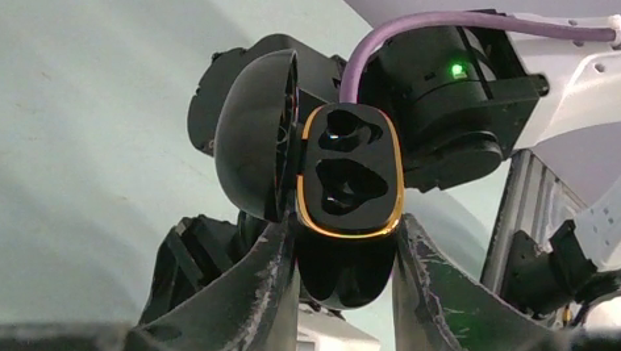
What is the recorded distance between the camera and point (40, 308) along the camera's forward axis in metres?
0.39

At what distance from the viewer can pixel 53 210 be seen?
0.43m

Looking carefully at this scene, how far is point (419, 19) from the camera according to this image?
0.970ft

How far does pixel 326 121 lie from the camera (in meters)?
0.13

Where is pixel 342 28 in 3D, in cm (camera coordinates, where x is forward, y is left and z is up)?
(80.5, -4.8, 21.2)

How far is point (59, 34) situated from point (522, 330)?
537 millimetres

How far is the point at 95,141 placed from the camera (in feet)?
1.59

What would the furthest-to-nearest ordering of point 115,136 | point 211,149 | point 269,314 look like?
point 115,136, point 211,149, point 269,314

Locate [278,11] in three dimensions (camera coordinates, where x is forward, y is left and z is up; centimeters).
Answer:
(73.9, 4.1, 21.6)

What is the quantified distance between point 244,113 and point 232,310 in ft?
0.18

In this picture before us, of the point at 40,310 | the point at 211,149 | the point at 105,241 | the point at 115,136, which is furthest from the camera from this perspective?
the point at 115,136

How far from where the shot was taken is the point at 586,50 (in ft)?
0.95

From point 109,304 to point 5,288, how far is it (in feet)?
0.22

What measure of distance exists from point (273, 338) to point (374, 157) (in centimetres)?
5.3

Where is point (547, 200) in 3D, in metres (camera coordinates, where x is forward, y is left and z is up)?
(0.861, -0.373, -0.039)

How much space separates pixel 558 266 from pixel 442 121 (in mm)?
434

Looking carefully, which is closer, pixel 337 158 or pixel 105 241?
pixel 337 158

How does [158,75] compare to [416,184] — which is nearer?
[416,184]

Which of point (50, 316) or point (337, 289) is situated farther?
point (50, 316)

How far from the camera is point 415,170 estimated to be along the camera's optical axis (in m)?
0.29

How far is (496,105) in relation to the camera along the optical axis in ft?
0.88

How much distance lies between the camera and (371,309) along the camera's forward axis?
21.58 inches

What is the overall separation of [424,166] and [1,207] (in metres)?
0.30
